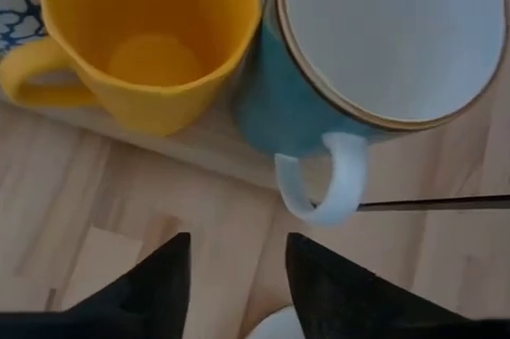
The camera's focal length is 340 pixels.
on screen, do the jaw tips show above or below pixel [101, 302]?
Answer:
The jaw tips appear above pixel [101, 302] in the picture.
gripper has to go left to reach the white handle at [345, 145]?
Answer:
No.
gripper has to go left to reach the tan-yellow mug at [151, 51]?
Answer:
Yes.
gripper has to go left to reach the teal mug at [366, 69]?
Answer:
No.
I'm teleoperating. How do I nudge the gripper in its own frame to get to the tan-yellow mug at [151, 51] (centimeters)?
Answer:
Go 5.0 centimeters to the left, 6.6 centimeters up and 13.7 centimeters forward.
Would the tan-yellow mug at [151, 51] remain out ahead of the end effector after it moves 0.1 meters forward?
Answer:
Yes.
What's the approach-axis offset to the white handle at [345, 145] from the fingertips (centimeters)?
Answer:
3.8 centimeters ahead.
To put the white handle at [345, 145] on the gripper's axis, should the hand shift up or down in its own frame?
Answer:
For pointing at the white handle at [345, 145], the required vertical shift in the end effector's frame is up.
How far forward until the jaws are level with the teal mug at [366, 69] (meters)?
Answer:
The teal mug at [366, 69]: 0.035 meters.
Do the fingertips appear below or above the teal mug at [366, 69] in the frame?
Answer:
In the frame, the fingertips are below the teal mug at [366, 69].
